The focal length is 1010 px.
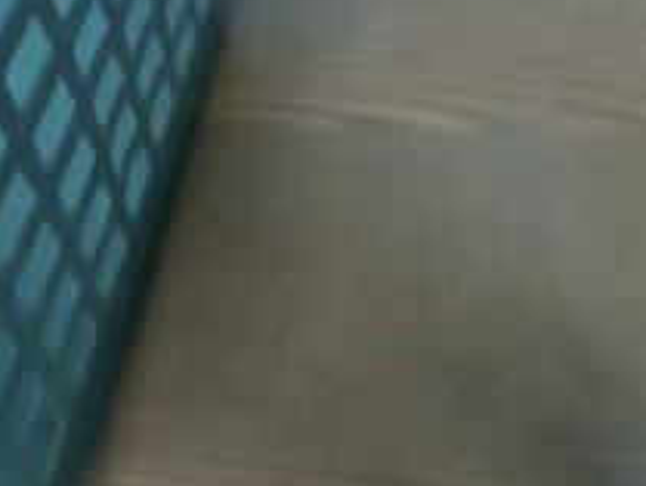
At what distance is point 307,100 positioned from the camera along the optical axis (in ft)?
1.574

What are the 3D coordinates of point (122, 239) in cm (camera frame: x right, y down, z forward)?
(-6.8, -0.1, 38.7)

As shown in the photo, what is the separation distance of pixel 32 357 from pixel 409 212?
0.547ft

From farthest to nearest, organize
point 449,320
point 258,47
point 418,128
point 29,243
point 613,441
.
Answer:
1. point 258,47
2. point 418,128
3. point 449,320
4. point 613,441
5. point 29,243

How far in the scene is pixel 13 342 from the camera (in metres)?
0.312

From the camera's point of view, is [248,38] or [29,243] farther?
[248,38]

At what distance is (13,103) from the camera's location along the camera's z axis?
0.298 metres

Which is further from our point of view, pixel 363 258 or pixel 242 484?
pixel 363 258

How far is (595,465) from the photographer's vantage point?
346 millimetres

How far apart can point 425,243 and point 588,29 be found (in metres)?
0.149

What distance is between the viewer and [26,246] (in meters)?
0.312

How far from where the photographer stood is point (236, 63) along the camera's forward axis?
0.503 m

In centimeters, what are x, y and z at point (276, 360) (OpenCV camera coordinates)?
(-1.6, 4.5, 39.8)

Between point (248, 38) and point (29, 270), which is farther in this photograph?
point (248, 38)

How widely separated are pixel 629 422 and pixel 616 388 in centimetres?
1.5

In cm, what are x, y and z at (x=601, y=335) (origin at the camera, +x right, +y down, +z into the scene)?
(10.7, 3.6, 37.7)

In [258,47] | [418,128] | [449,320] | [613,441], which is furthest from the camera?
[258,47]

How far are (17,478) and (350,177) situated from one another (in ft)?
0.614

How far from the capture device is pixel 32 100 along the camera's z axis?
308 millimetres

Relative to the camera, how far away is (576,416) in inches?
14.11

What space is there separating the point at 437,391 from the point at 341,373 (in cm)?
3.8

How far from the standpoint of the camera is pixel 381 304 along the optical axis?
40.4 centimetres
